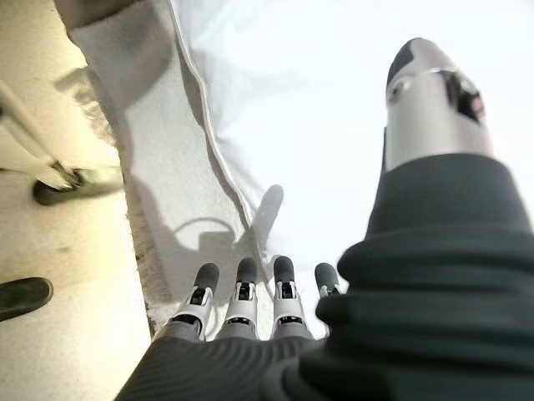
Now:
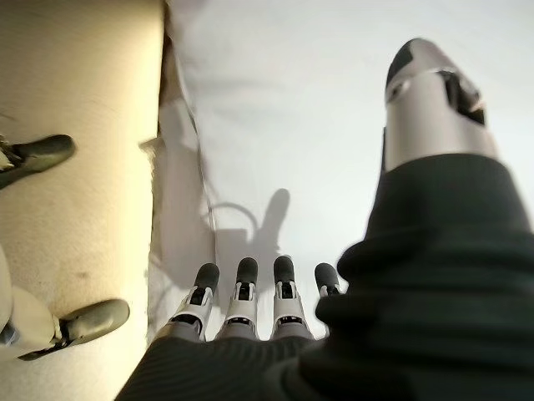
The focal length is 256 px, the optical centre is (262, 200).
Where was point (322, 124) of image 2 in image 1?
[278, 42]
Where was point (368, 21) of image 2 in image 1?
out of view
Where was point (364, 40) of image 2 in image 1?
out of view
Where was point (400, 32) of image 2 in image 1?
out of view
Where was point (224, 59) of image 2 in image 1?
out of view
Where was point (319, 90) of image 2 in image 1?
[271, 14]
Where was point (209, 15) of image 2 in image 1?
out of view
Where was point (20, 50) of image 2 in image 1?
out of view
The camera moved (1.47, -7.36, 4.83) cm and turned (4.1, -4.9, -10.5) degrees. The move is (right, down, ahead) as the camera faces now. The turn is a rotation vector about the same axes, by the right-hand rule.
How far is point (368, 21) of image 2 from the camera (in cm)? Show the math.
Same point in image 1: out of view, so can't triangulate
Depth by eye ≈ 30.6 cm
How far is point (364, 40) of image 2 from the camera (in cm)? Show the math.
Same point in image 1: out of view, so can't triangulate
Depth by eye ≈ 29.5 cm
